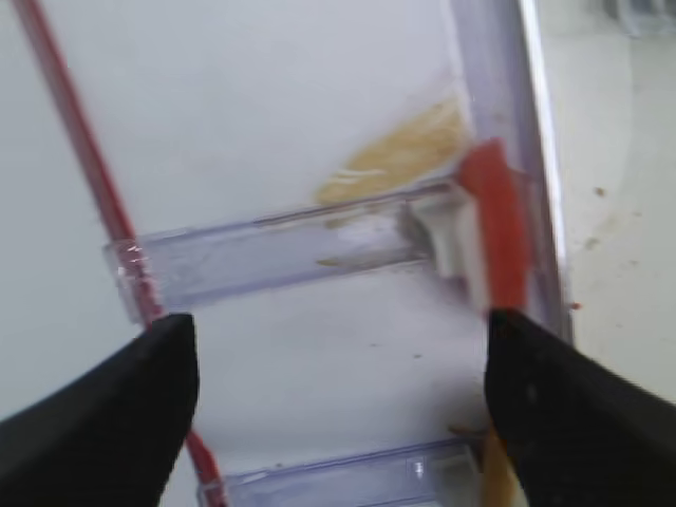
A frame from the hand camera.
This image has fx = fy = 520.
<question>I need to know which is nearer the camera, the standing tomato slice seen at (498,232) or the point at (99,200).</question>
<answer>the standing tomato slice seen at (498,232)</answer>
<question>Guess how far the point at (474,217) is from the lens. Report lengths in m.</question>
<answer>about 0.18 metres</answer>
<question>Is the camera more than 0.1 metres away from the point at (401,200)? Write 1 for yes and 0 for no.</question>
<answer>1</answer>
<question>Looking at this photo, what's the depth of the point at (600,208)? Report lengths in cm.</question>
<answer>about 23 centimetres</answer>
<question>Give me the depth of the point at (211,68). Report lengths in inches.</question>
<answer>about 8 inches</answer>
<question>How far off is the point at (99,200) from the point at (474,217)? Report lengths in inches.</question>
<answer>about 6 inches</answer>
